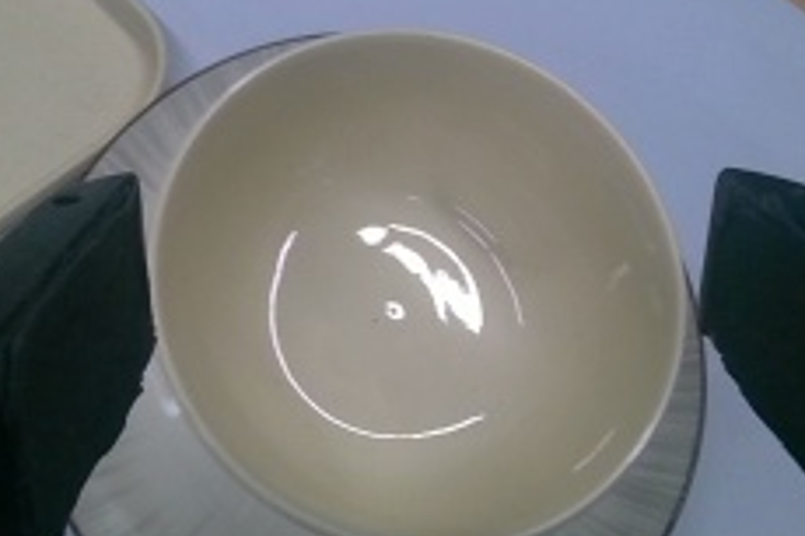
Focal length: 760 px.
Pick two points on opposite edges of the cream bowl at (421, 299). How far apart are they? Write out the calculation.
Physical size ≈ 12.0 cm
Opposite edges: (172, 172), (660, 416)
Size in pixels = √((660 − 172)² + (416 − 172)²) = 546 px
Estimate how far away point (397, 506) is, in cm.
18.2
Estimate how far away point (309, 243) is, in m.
0.22
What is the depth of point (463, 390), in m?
0.21
